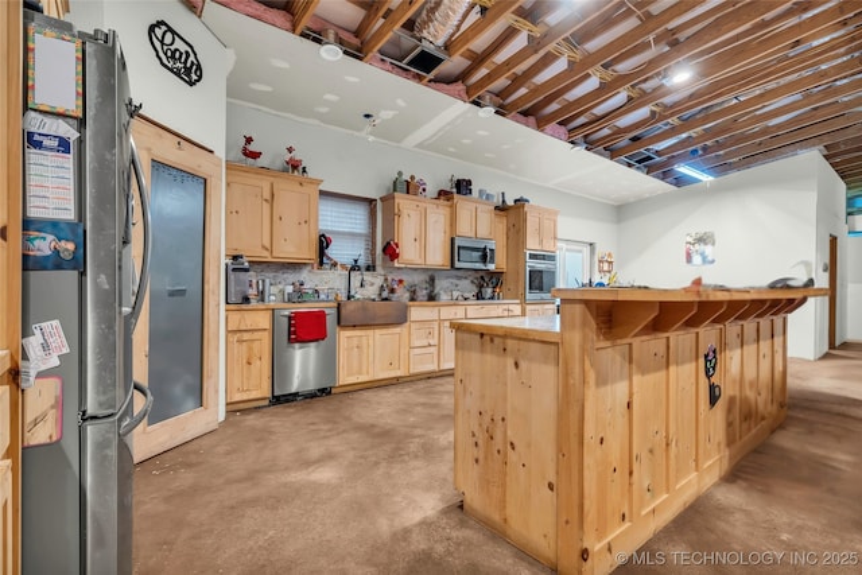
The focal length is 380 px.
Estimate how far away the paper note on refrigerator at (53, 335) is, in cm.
97.8
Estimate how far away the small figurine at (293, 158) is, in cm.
415.2
